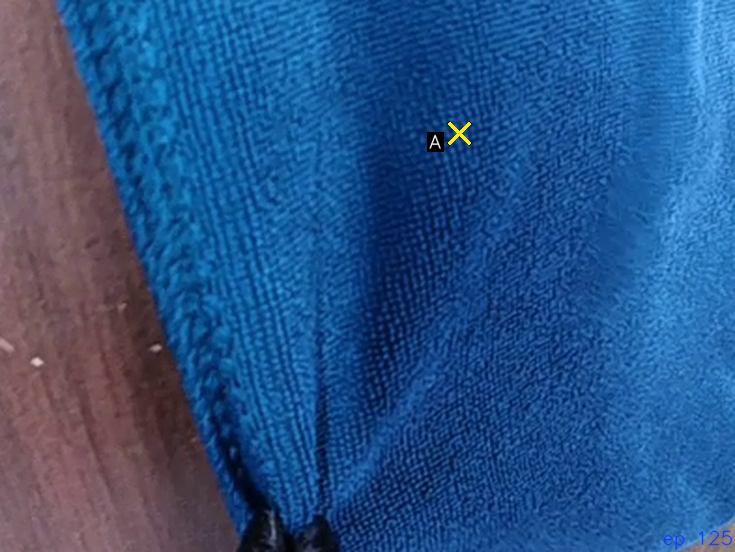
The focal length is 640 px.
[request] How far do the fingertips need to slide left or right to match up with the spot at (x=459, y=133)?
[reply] 2.7 centimetres right.
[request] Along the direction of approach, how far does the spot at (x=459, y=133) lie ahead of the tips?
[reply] 3.1 centimetres.
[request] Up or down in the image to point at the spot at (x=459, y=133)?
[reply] Up.
